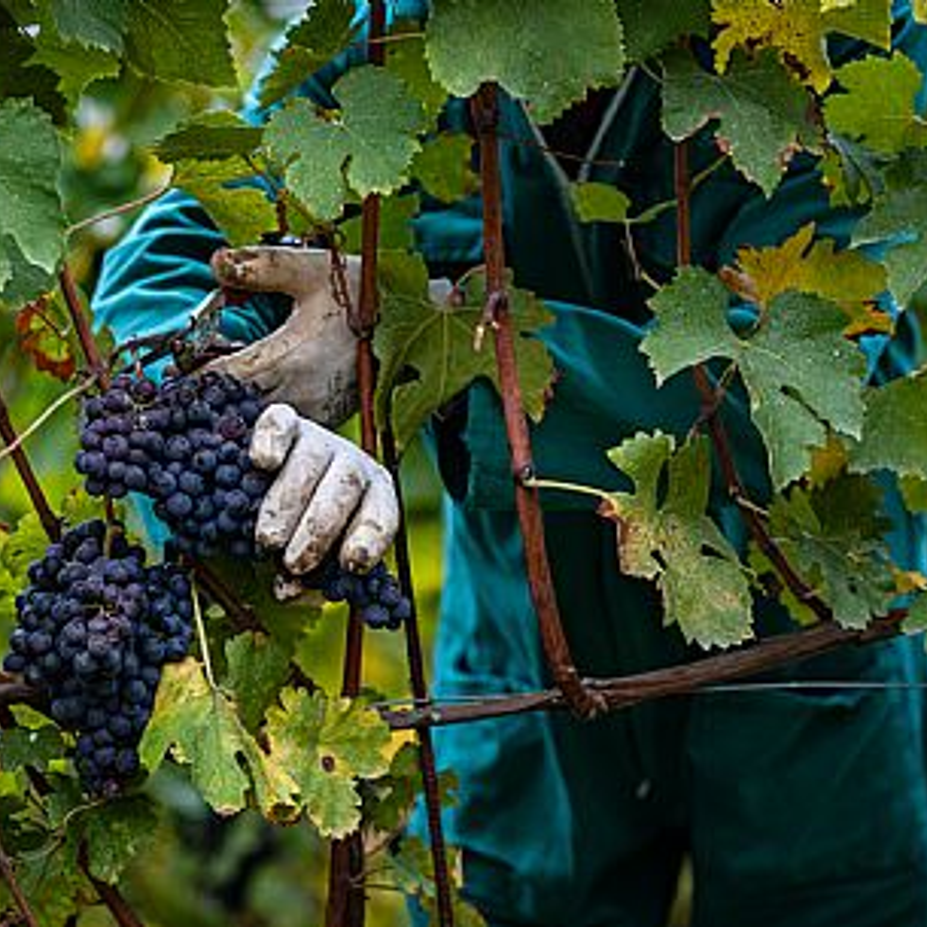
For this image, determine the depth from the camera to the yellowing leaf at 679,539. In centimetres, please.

about 215.8 centimetres

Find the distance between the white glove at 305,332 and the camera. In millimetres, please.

about 2278 millimetres

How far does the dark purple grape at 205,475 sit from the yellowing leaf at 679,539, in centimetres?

about 27.9 centimetres

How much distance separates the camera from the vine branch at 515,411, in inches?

about 84.6 inches

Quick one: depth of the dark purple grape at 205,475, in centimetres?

about 210.4 centimetres

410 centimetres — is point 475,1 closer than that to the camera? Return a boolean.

true

